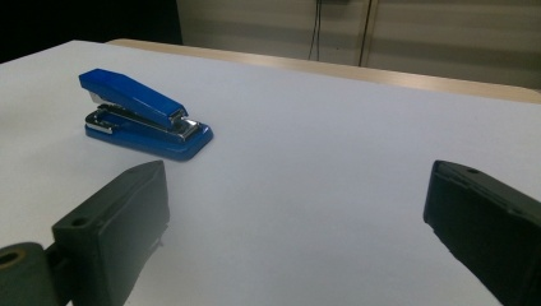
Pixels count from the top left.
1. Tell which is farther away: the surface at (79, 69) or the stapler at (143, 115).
The surface at (79, 69)
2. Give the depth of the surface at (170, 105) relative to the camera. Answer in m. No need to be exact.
~0.25 m
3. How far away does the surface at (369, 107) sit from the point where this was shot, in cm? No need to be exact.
~31 cm
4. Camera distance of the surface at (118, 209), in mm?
~66 mm
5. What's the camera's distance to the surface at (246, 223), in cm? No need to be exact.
~19 cm
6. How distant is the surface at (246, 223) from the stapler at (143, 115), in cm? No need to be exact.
~14 cm
